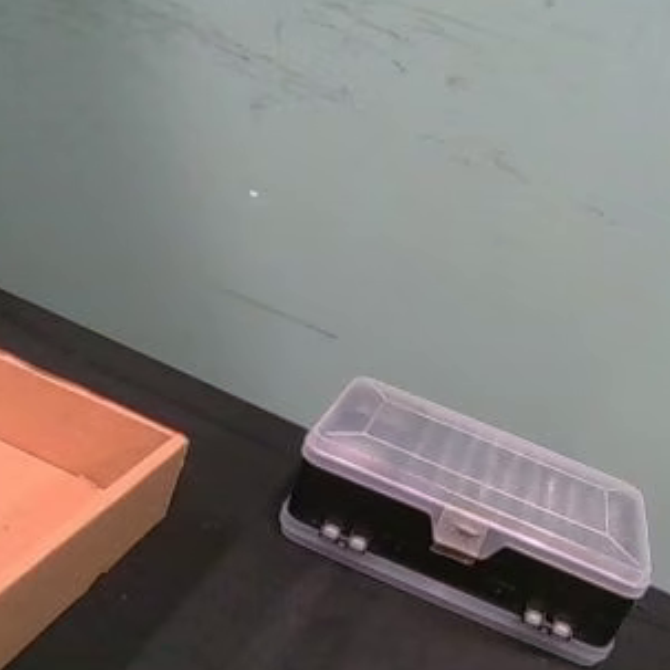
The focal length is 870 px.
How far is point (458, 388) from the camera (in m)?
0.725
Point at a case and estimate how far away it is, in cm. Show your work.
Position in the image: (474, 509)
Edges: (302, 445), (647, 594)
Size in pixels = √((647 - 302)² + (594 - 445)²) = 376 px
Physical size ≈ 15.6 cm
Distance from the camera = focal length · physical size / size in pixels = 870 · 15.6 / 376 = 36.1 cm
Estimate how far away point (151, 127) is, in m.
0.734
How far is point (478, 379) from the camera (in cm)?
71.7
